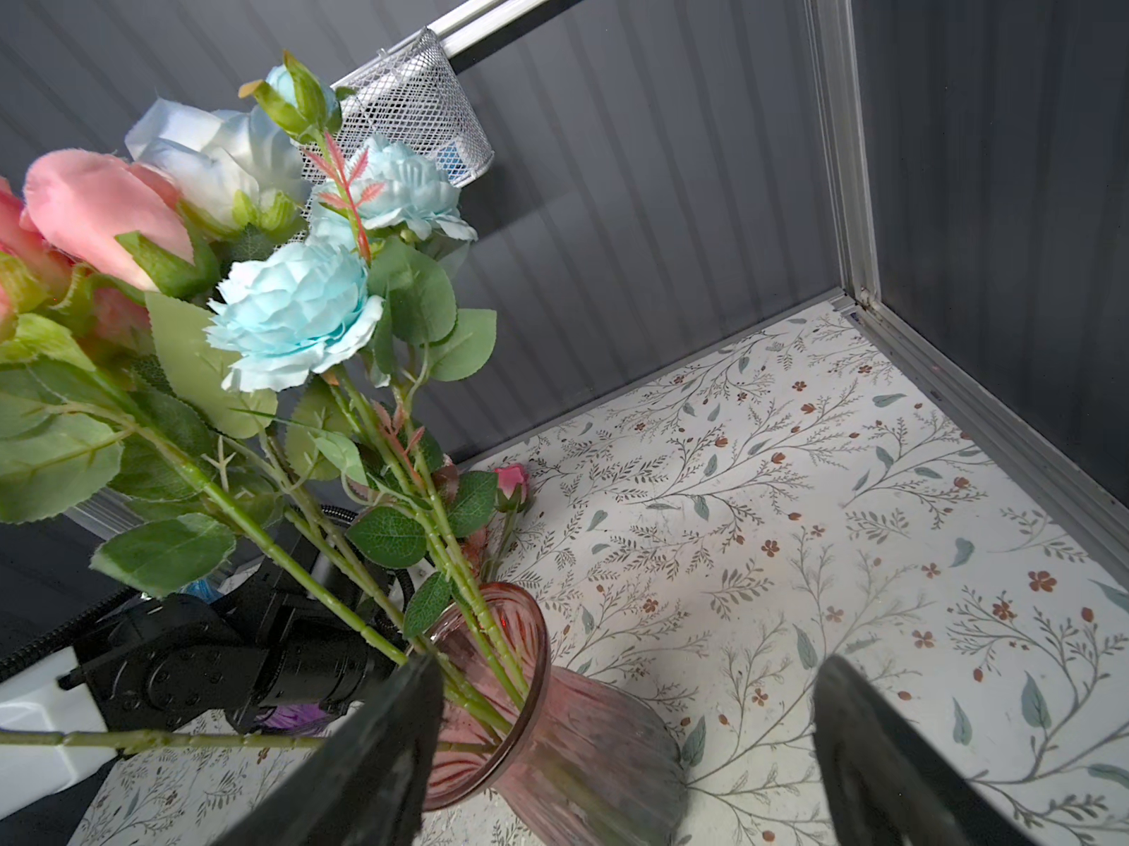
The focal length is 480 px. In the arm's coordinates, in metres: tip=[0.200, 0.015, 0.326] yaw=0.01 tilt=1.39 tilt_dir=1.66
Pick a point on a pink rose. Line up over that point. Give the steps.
Pink rose: at (94, 198)
Where the gripper would land: below the image
Error right in the image ≈ -0.183 m
Error up in the image ≈ 0.165 m
Image right, in the arm's axes = (cos(yaw), sin(yaw)) = (cos(0.01), sin(0.01)) = (1.000, 0.010)
Image up, in the arm's axes = (-sin(yaw), cos(yaw)) = (-0.010, 1.000)
Move = error right * image right + error up * image up = -0.183 * (1.000, 0.010) + 0.165 * (-0.010, 1.000) = (-0.185, 0.163) m
New position = tip + move = (0.200, 0.015) + (-0.185, 0.163) = (0.015, 0.178) m
Length of the move = sqrt((-0.185)^2 + 0.163^2) = 0.247 m
Already lined up (within 0.02 m)? 0.247 >= 0.02, so no
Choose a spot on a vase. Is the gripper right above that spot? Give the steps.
Vase: at (583, 768)
Where the gripper would land: below the image
Error right in the image ≈ -0.107 m
Error up in the image ≈ 0.053 m
Image right, in the arm's axes = (cos(yaw), sin(yaw)) = (cos(0.01), sin(0.01)) = (1.000, 0.010)
Image up, in the arm's axes = (-sin(yaw), cos(yaw)) = (-0.010, 1.000)
Move = error right * image right + error up * image up = -0.107 * (1.000, 0.010) + 0.053 * (-0.010, 1.000) = (-0.108, 0.052) m
New position = tip + move = (0.200, 0.015) + (-0.108, 0.052) = (0.092, 0.067) m
Length of the move = sqrt((-0.108)^2 + 0.052^2) = 0.120 m
Lined up (within 0.02 m)? 0.120 >= 0.02, so no
